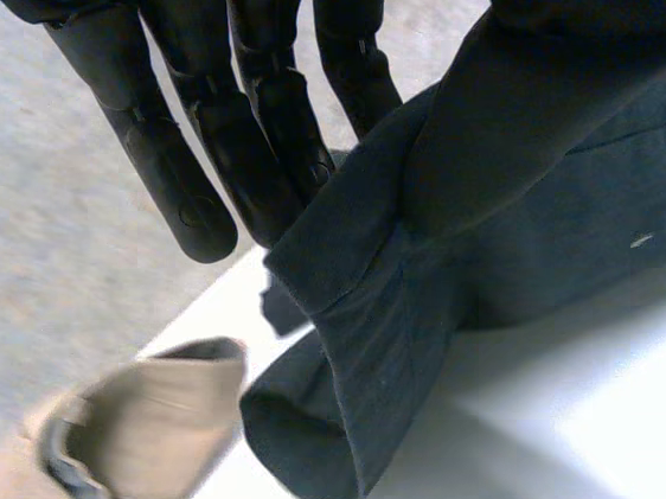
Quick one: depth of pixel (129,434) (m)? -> About 0.282 meters from the camera.
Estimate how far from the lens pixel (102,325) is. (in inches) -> Its depth is about 24.3 inches.
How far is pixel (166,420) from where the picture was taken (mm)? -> Maybe 288 millimeters.
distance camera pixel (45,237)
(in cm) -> I'd say 57.7 centimeters.
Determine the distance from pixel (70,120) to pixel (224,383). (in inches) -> Estimated: 18.1 inches.
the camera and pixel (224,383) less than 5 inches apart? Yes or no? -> No.
